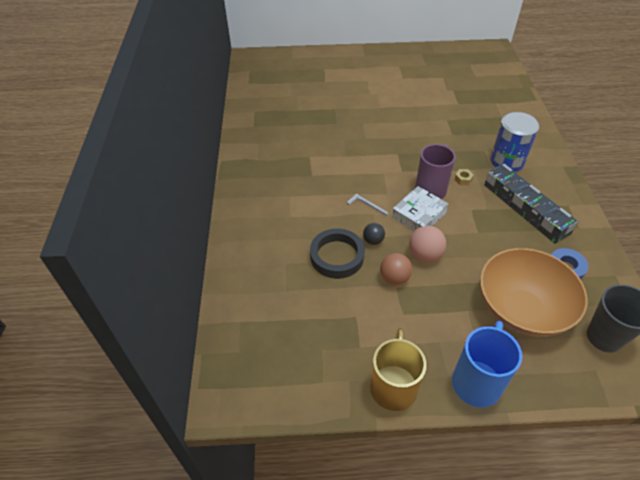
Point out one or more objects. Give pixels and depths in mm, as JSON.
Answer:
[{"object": "bowl", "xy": [533, 292], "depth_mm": 917}]

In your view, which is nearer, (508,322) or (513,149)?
(508,322)

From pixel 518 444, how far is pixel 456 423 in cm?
102.1

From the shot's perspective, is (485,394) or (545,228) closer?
(485,394)

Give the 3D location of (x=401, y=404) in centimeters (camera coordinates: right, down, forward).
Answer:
(12.1, 24.4, 76.8)

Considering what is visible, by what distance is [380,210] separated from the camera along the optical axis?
1047mm

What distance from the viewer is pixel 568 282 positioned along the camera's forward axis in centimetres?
88.6

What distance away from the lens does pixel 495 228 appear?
1.021 metres

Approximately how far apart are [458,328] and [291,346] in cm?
28.3

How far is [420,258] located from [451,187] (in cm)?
23.3

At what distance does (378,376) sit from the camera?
73.4 cm

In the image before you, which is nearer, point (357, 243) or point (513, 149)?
point (357, 243)

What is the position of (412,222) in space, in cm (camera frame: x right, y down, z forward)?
(17.9, -3.4, 100.4)

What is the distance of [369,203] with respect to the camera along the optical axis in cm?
105.9

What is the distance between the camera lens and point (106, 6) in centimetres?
354.7

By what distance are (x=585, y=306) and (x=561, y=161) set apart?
0.434m

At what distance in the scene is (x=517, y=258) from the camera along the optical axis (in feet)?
3.019

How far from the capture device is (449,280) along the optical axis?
0.941m
